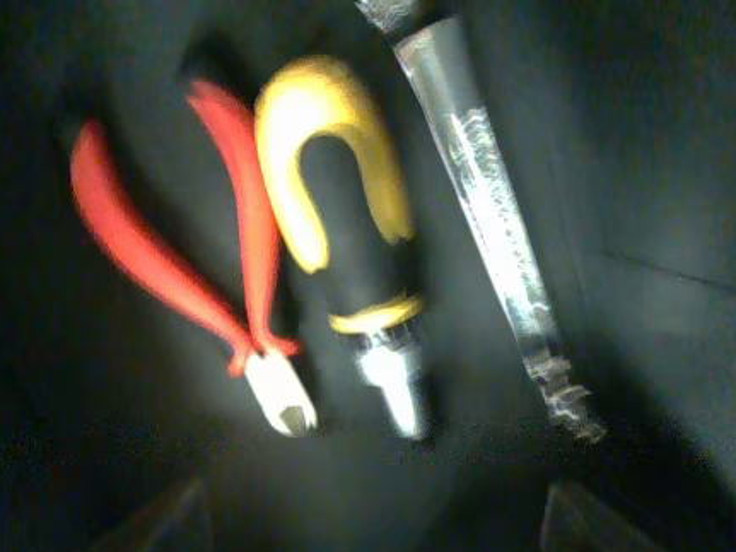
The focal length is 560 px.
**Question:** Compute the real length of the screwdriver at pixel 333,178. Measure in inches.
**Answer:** I'd say 4.4 in.

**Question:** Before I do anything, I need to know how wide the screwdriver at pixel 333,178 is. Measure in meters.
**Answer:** Probably around 0.032 m.

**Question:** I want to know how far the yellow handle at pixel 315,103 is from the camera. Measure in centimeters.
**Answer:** Approximately 13.0 cm.

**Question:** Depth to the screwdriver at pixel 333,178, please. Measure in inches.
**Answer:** Depth: 5.3 in.

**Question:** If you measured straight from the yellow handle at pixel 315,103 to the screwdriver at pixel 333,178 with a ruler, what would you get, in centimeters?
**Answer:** It's about 1.8 cm.

